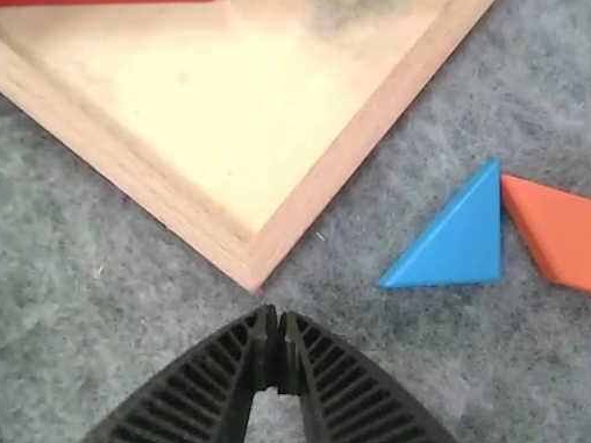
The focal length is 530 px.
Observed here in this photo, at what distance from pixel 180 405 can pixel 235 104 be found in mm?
87

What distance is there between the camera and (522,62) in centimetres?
16.4

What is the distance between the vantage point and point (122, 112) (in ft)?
0.486

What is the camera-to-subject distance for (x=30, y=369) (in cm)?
14.3

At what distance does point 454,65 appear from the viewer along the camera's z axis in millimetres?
162

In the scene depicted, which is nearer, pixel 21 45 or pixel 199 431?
pixel 199 431

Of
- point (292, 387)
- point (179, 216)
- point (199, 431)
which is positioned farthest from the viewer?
point (179, 216)

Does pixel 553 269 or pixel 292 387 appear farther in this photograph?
pixel 553 269

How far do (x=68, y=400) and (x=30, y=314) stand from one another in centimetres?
2.5

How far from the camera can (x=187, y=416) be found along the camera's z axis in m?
0.092

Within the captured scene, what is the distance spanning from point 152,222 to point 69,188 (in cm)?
2.5

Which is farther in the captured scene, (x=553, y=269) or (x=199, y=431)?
(x=553, y=269)

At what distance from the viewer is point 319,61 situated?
155 mm

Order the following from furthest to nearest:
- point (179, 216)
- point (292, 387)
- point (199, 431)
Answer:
point (179, 216), point (292, 387), point (199, 431)

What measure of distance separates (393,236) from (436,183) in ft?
0.068

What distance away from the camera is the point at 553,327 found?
0.156 m

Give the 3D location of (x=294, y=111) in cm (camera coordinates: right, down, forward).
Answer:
(0.0, -3.2, 15.3)

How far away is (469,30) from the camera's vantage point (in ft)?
0.534

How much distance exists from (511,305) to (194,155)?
0.335 feet

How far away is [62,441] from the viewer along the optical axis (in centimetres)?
14.2

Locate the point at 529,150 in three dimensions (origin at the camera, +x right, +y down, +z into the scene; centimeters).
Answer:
(7.1, -2.2, 16.1)

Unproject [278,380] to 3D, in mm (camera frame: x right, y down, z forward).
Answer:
(-4, 37, 122)
